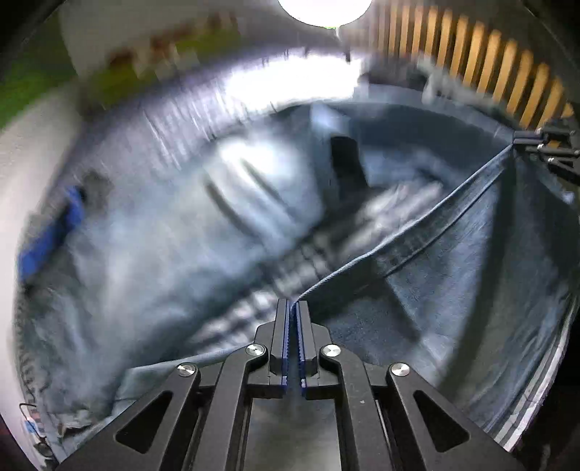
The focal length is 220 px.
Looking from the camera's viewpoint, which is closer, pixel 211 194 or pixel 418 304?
pixel 418 304

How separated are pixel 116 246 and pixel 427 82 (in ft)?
1.84

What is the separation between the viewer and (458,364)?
12.4 cm

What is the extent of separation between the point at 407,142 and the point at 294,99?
0.752 ft

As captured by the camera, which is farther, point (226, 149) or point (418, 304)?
point (226, 149)

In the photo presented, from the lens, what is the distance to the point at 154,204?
0.25 metres

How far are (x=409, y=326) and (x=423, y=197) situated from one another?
0.16 m

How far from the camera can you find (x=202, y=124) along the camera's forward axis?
35.7 cm

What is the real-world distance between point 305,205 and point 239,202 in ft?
0.23

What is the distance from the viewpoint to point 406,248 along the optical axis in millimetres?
180

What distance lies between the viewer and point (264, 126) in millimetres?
309

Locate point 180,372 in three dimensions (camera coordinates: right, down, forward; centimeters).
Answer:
(-3.9, 4.5, 6.2)

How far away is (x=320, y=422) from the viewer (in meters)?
0.12

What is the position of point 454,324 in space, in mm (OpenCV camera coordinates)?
(137, 67, 143)

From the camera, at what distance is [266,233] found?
218mm

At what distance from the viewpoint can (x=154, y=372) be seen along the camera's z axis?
0.14 metres

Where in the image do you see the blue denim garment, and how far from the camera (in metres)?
[453, 254], 0.171 metres

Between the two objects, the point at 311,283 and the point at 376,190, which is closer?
the point at 311,283
